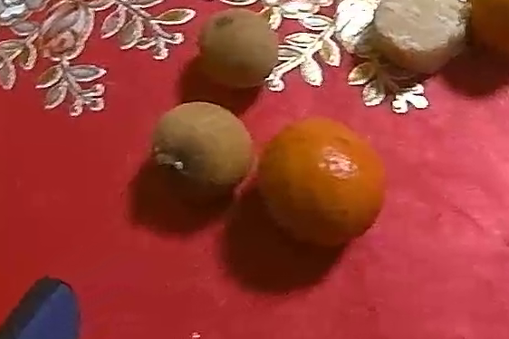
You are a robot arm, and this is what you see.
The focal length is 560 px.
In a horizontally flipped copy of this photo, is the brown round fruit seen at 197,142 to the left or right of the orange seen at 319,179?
right
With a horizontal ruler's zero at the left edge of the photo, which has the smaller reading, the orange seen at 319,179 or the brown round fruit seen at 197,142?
the brown round fruit
